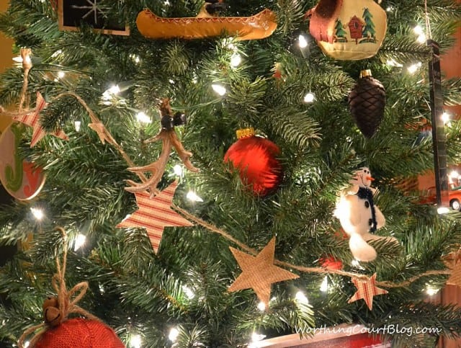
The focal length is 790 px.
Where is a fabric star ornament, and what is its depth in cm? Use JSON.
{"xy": [155, 215], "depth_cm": 93.0}
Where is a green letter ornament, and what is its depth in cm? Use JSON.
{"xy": [18, 163], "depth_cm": 108.0}
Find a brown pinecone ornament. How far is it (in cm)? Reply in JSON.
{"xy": [367, 103], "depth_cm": 102.4}
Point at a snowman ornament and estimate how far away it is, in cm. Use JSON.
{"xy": [360, 215], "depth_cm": 101.2}
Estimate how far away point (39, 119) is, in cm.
96.4
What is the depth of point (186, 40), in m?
1.032
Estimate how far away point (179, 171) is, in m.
1.019
